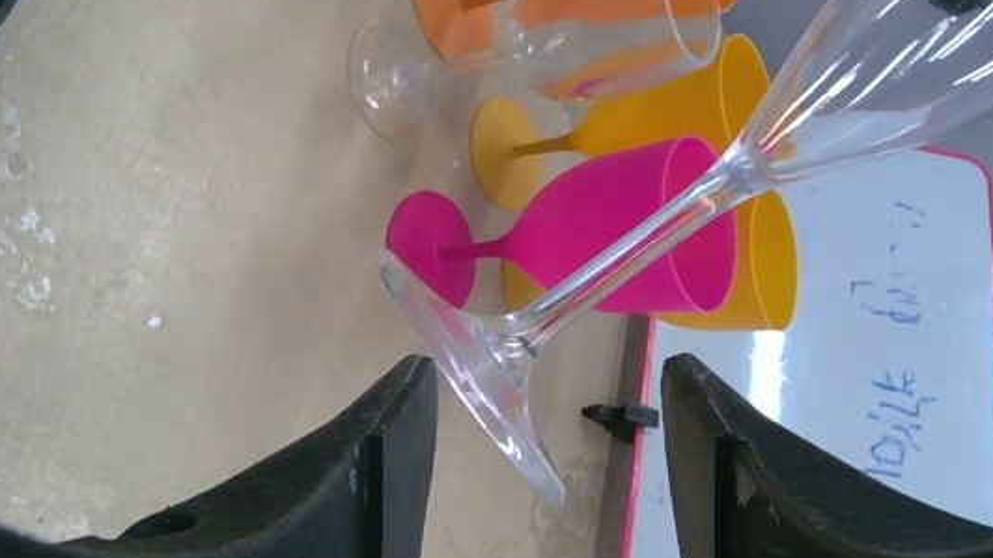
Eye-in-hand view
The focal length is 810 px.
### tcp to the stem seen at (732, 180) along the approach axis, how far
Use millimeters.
I'd say 55 mm.

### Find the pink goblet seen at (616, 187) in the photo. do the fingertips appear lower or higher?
The fingertips are lower in the photo.

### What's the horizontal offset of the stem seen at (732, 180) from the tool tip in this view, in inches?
1.7 in to the right, more or less.

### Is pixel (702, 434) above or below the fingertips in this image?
Pixel (702, 434) appears below the fingertips in the image.

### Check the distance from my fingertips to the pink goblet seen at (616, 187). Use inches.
The pink goblet seen at (616, 187) is 8.6 in away.

